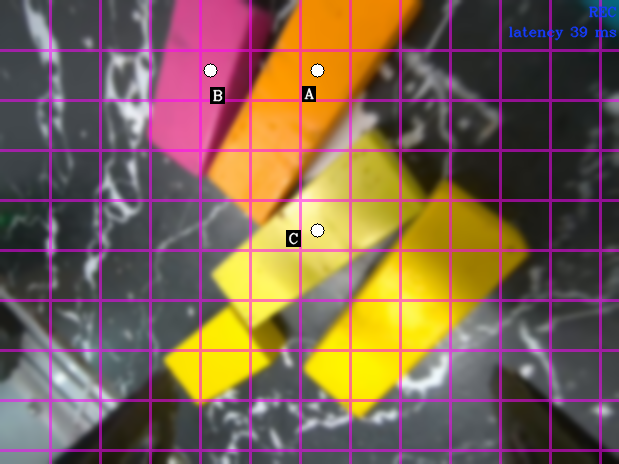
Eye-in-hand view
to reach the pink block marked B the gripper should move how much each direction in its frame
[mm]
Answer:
45 to the left, then 76 up, then 54 forward
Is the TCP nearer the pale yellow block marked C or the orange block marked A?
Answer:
pale yellow block
